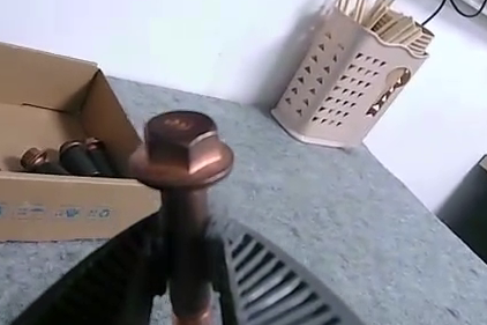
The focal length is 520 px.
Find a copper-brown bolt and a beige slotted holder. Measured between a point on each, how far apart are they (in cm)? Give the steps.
Copper-brown bolt: pixel (182, 159), depth: about 11.1 cm
Beige slotted holder: pixel (352, 74), depth: about 64.4 cm
Difference in the image plane: about 21.0 cm
Depth difference = 64.4 - 11.1 = 53.3 cm
Straight-line distance = sqrt(difference in the image plane^2 + depth difference^2) = sqrt(21.0^2 + 53.3^2) = 57.3 cm
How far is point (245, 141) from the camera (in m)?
0.59
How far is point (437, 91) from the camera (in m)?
0.89
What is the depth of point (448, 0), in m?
0.76
